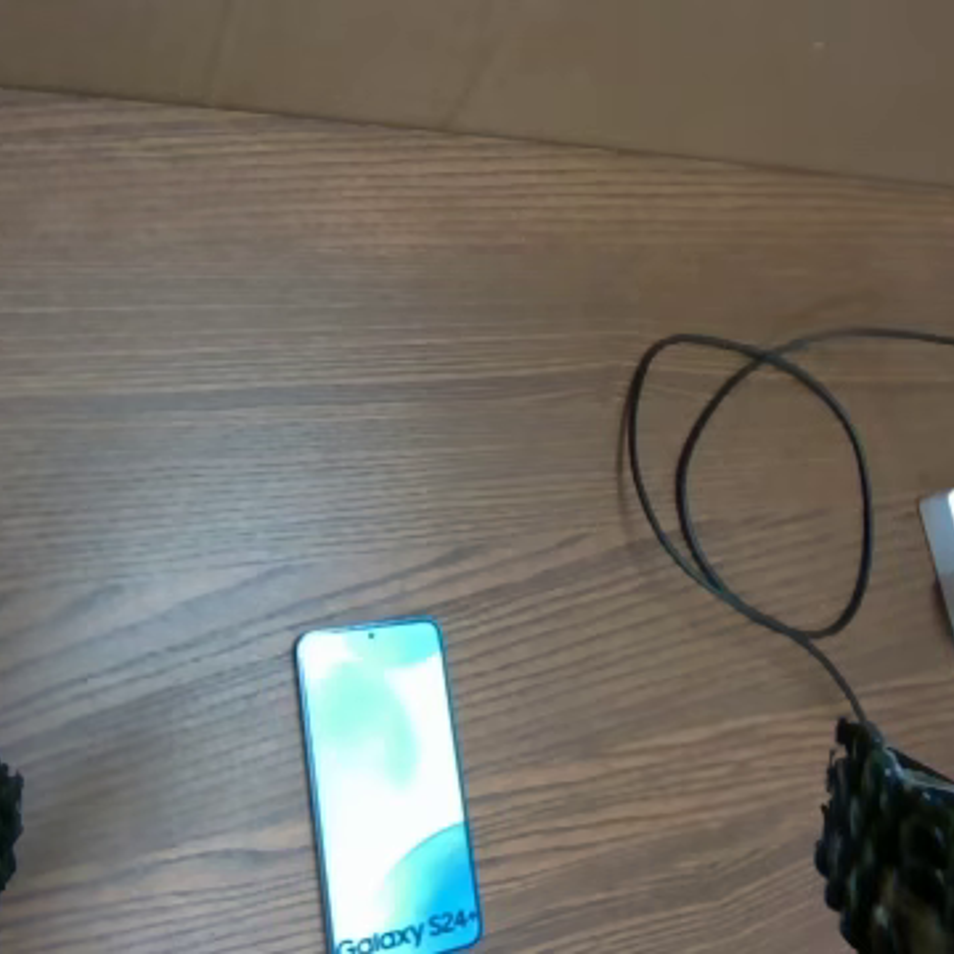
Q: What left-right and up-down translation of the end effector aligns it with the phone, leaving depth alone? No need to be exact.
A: left 2 cm, then down 26 cm
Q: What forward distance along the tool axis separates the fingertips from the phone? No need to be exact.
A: about 22 cm
